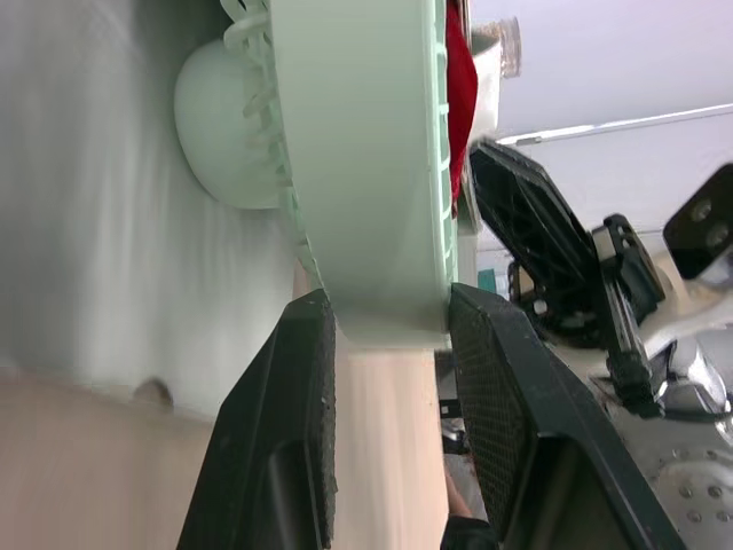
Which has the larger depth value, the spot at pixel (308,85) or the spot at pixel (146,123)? the spot at pixel (146,123)
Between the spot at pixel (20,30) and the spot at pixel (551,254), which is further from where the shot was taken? the spot at pixel (551,254)
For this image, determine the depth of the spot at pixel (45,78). 9.5 centimeters
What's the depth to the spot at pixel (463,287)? 9.2 centimeters
